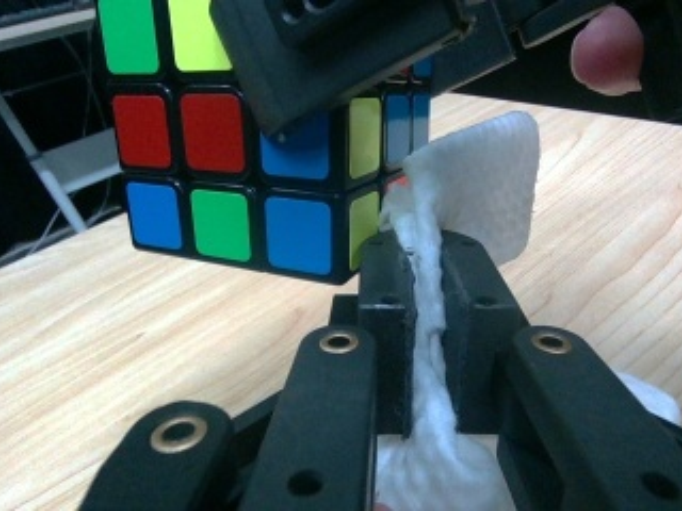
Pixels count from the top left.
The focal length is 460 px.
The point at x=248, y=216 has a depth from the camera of 9.3 centimeters.
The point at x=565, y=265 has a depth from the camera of 23.6 centimeters.
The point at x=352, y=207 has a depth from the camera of 8.8 centimeters.
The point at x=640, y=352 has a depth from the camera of 18.2 centimeters.
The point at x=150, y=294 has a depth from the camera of 30.5 centimeters.
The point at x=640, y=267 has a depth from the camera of 22.2 centimeters.
